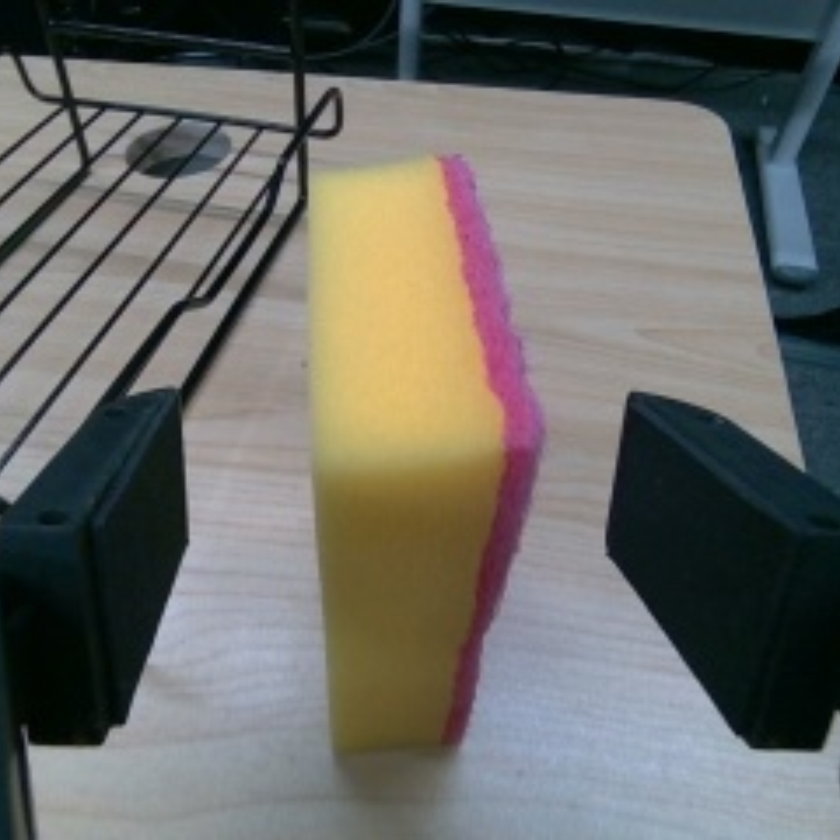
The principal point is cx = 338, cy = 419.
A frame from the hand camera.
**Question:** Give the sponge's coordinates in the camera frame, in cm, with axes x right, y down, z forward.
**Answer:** (0.7, 0.0, 9.8)

